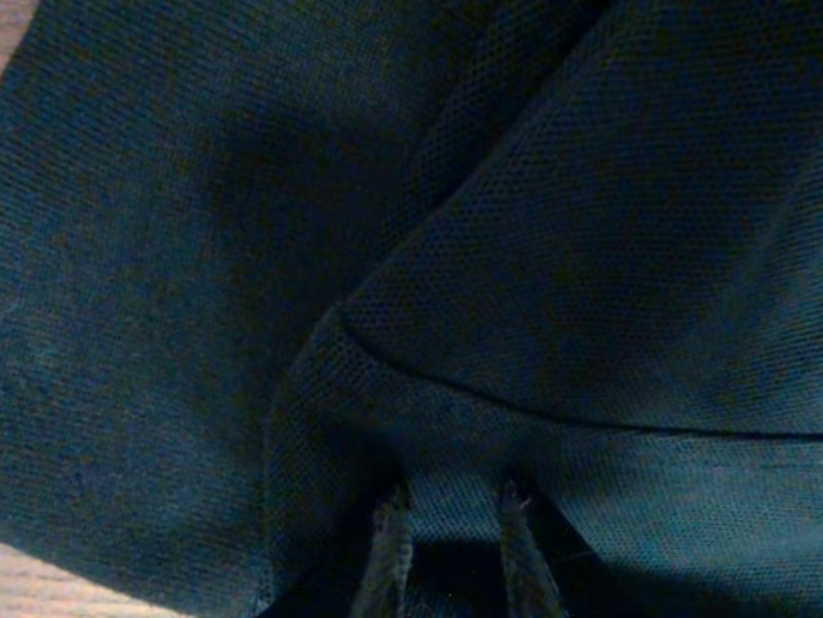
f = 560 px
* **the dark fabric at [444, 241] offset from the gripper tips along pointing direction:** 0.009m
